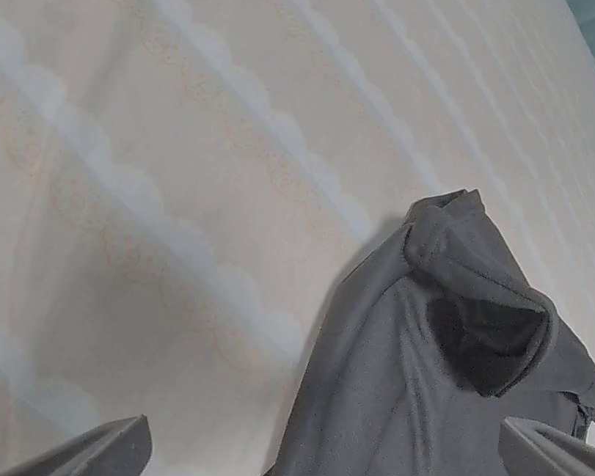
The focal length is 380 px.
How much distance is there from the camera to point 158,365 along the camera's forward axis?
5.32 inches

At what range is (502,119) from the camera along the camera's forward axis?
0.34 meters

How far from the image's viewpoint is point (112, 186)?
0.446ft

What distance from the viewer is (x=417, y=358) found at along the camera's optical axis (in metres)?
0.21

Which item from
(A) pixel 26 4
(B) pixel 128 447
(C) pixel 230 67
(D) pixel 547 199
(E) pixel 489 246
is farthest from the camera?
(D) pixel 547 199

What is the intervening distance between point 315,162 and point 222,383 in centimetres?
11.5

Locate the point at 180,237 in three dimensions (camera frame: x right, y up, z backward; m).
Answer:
(-0.046, 0.000, -0.148)

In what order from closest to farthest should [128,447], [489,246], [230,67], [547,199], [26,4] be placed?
[128,447] → [26,4] → [230,67] → [489,246] → [547,199]

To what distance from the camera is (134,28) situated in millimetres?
147

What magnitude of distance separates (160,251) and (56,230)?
0.129 ft

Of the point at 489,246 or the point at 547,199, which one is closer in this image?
the point at 489,246

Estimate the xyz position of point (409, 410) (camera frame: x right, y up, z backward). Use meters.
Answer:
(0.064, -0.099, -0.201)

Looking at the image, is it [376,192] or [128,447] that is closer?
[128,447]

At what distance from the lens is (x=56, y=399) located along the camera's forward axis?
113 mm

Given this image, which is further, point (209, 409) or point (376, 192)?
point (376, 192)

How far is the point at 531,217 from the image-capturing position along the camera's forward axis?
343 millimetres

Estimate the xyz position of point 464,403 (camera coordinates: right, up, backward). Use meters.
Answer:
(0.112, -0.113, -0.230)

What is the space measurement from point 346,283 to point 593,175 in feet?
2.08

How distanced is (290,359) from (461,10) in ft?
1.22

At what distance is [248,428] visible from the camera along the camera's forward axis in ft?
0.49

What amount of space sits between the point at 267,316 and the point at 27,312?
0.310 feet

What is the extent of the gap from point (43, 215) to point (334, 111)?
6.00 inches

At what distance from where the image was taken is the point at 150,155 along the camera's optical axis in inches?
5.75
